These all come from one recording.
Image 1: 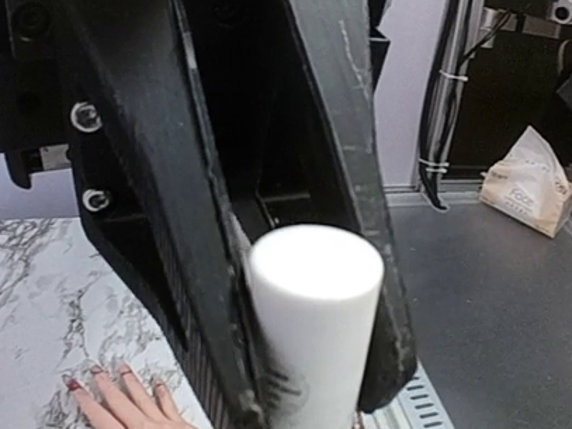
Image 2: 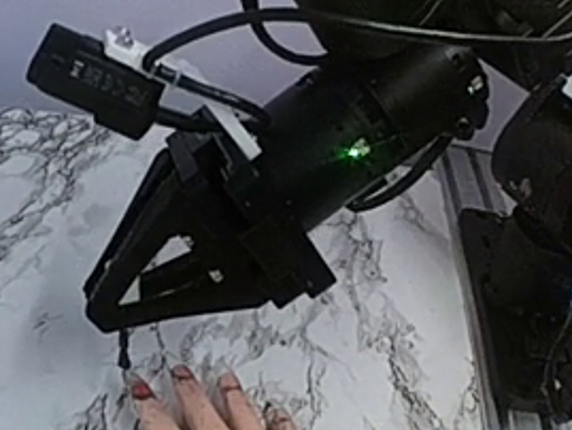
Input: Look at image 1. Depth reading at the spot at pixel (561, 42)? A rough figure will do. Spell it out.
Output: One hundred eleven centimetres
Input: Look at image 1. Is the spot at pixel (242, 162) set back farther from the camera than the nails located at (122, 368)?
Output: No
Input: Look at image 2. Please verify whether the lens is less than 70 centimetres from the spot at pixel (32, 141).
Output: Yes
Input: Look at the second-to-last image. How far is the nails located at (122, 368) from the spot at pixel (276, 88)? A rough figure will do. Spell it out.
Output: Thirty-six centimetres
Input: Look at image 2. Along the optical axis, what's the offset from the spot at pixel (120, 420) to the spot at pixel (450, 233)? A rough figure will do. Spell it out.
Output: Nineteen centimetres
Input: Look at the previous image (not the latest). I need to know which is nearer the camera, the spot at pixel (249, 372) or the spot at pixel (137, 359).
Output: The spot at pixel (249, 372)
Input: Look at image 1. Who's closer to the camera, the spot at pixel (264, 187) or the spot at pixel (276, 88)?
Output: The spot at pixel (276, 88)
